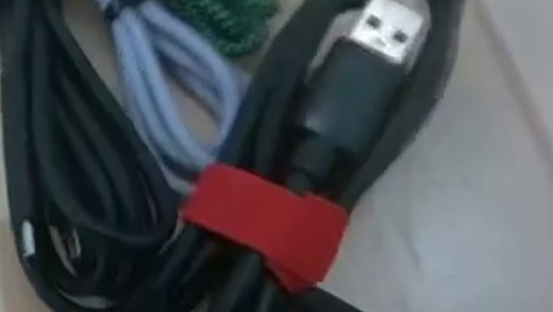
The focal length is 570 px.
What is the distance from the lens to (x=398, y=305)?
128mm

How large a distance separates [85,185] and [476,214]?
8.7 cm

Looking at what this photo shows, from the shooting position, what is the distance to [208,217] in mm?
105

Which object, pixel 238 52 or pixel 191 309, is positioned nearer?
pixel 191 309

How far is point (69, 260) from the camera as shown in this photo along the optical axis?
11.6cm

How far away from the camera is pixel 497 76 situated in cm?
15.0

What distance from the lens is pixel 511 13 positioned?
157 mm

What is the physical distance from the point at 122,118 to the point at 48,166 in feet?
0.064

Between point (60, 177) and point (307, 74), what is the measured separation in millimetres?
55

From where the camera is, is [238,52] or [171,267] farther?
[238,52]

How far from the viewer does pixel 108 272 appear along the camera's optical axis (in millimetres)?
112

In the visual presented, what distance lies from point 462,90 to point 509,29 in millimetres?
21

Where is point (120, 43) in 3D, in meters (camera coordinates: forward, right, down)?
(0.137, -0.038, -0.027)

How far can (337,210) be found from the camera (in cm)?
11.1

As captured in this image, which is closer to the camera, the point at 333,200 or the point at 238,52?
the point at 333,200

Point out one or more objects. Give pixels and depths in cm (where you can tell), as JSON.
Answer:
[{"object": "red strap", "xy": [263, 226], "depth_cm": 10.4}, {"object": "grey cable", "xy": [140, 64]}]

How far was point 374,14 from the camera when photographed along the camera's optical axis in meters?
0.123

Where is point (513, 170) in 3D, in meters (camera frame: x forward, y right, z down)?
(0.141, 0.053, 0.004)
